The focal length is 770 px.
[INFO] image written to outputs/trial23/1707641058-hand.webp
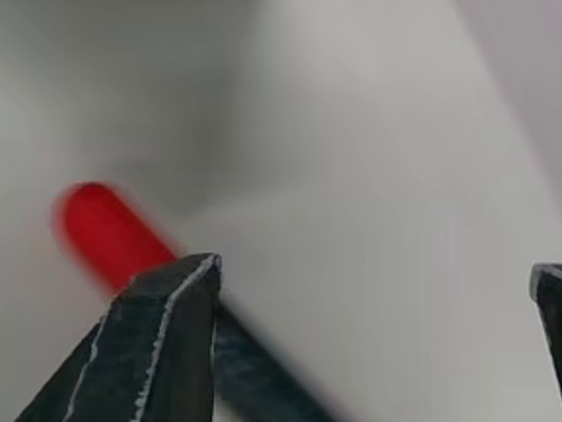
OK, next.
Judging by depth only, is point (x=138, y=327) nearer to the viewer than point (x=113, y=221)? Yep.
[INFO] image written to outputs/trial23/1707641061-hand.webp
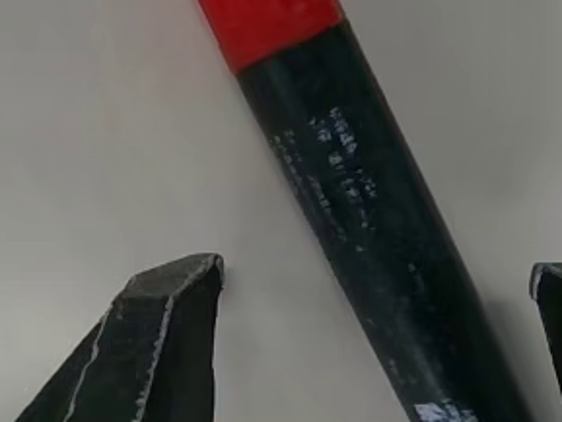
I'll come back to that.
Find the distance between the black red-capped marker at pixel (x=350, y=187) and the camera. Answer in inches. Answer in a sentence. Seen from the camera, the black red-capped marker at pixel (x=350, y=187) lies at a depth of 4.3 in.
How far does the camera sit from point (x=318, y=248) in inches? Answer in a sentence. Along the camera's viewing axis, point (x=318, y=248) is 4.8 in out.
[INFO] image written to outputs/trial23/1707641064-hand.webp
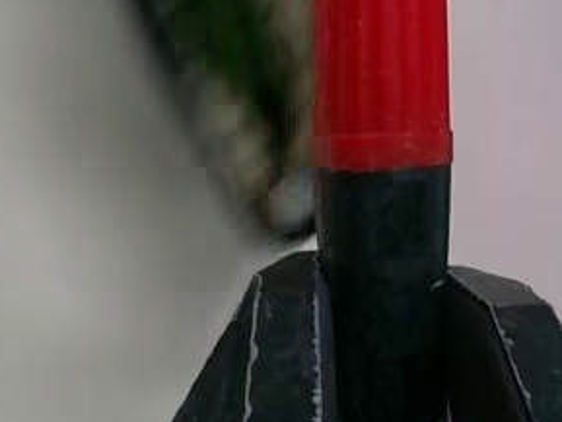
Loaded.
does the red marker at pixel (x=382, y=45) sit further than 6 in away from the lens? Nope.
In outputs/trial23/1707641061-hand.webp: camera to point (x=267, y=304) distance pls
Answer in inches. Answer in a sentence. Looking through the camera, point (x=267, y=304) is about 4.7 in away.
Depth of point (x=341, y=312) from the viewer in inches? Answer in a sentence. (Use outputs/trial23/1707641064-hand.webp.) The range from the camera to point (x=341, y=312) is 3.6 in.
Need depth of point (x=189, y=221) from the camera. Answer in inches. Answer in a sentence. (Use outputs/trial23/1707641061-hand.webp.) Point (x=189, y=221) appears at a camera distance of 4.6 in.
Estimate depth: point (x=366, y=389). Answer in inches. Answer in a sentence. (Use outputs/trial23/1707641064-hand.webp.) As far as I can tell, point (x=366, y=389) is 3.6 in from the camera.
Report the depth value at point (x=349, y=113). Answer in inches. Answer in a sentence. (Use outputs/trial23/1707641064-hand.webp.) Along the camera's viewing axis, point (x=349, y=113) is 3.5 in out.
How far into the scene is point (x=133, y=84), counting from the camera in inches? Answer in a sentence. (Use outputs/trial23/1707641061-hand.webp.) Looking through the camera, point (x=133, y=84) is about 4.5 in away.
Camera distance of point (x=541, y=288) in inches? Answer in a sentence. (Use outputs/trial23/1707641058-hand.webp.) The distance between the lens and point (x=541, y=288) is 4.1 in.
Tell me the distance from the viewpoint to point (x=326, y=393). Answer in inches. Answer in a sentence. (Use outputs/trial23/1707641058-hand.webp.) Measured from the camera, point (x=326, y=393) is 8.2 in away.
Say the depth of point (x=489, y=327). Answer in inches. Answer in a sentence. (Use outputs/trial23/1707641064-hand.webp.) Point (x=489, y=327) is at a depth of 3.1 in.
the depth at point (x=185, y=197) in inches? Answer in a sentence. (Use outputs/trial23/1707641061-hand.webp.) The camera is separated from point (x=185, y=197) by 4.5 in.
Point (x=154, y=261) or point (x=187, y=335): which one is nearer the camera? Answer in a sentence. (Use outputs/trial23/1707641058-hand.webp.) Depth-wise, of point (x=154, y=261) and point (x=187, y=335), the nearer is point (x=187, y=335).
